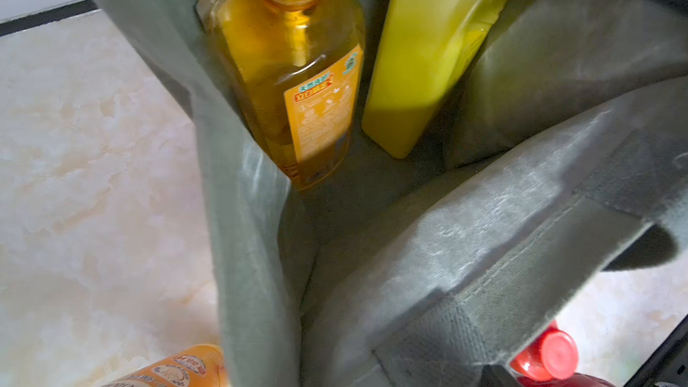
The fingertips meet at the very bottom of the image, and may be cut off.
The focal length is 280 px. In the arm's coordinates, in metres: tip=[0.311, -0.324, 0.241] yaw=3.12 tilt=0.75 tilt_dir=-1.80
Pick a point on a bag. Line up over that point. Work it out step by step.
Bag: pixel (421, 263)
Spot straight below the gripper: (337, 329)
Error right in the picture ≈ 0.019 m
Error up in the picture ≈ 0.038 m
Picture right, in the arm's axes = (cos(yaw), sin(yaw)) = (cos(3.12), sin(3.12)) = (-1.000, 0.022)
Picture up, in the arm's axes = (-sin(yaw), cos(yaw)) = (-0.022, -1.000)
Move = error right * picture right + error up * picture up = 0.019 * (-1.000, 0.022) + 0.038 * (-0.022, -1.000) = (-0.020, -0.038) m
Target = tip + move = (0.311, -0.324) + (-0.020, -0.038) = (0.291, -0.362) m
Length of the move = sqrt((-0.020)^2 + (-0.038)^2) = 0.043 m
Already lined up (within 0.02 m)? 0.043 >= 0.02, so no
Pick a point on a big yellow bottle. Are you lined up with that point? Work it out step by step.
Big yellow bottle: pixel (286, 29)
Spot straight below the gripper: (337, 329)
Error right in the picture ≈ -0.042 m
Error up in the picture ≈ 0.159 m
Picture right, in the arm's axes = (cos(yaw), sin(yaw)) = (cos(3.12), sin(3.12)) = (-1.000, 0.022)
Picture up, in the arm's axes = (-sin(yaw), cos(yaw)) = (-0.022, -1.000)
Move = error right * picture right + error up * picture up = -0.042 * (-1.000, 0.022) + 0.159 * (-0.022, -1.000) = (0.039, -0.160) m
Target = tip + move = (0.311, -0.324) + (0.039, -0.160) = (0.350, -0.484) m
Length of the move = sqrt(0.039^2 + (-0.160)^2) = 0.165 m
Lined up (within 0.02 m)? 0.165 >= 0.02, so no
